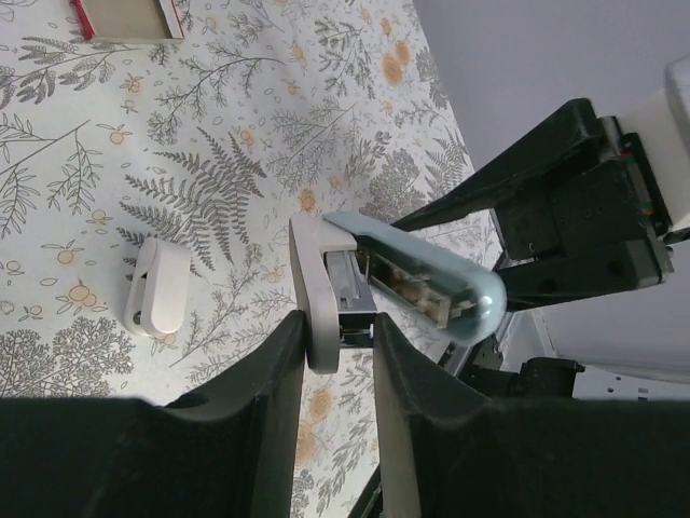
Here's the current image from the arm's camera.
1. Depth estimate for the spot at pixel x=490, y=278, please. Round it. Use a full sentence.
Looking through the camera, the spot at pixel x=490, y=278 is about 15 cm away.
2. Depth estimate for the spot at pixel x=278, y=120, please. Round it. Use a full sentence.
Looking through the camera, the spot at pixel x=278, y=120 is about 39 cm away.
3. Depth estimate for the spot at pixel x=391, y=157, please. Round it. Use a full sentence.
Looking through the camera, the spot at pixel x=391, y=157 is about 51 cm away.
4. Depth estimate for the spot at pixel x=636, y=332, please. Round it. Use a full sentence.
Looking through the camera, the spot at pixel x=636, y=332 is about 77 cm away.
5. Depth estimate for the spot at pixel x=211, y=139, please. Round it. Use a full sentence.
Looking through the camera, the spot at pixel x=211, y=139 is about 34 cm away.
6. Depth estimate for the spot at pixel x=66, y=423, please. Round it. Use a full sentence.
Looking through the camera, the spot at pixel x=66, y=423 is about 3 cm away.
7. Estimate how far from the lens the spot at pixel x=565, y=95 is. Round it. Use a full sentence.
The distance between the camera and the spot at pixel x=565, y=95 comes out to 60 cm.
8. Quick check: how far is the spot at pixel x=636, y=332 from the spot at pixel x=391, y=157? Round it. Use a full sentence.
The vector from the spot at pixel x=636, y=332 to the spot at pixel x=391, y=157 has a length of 61 cm.
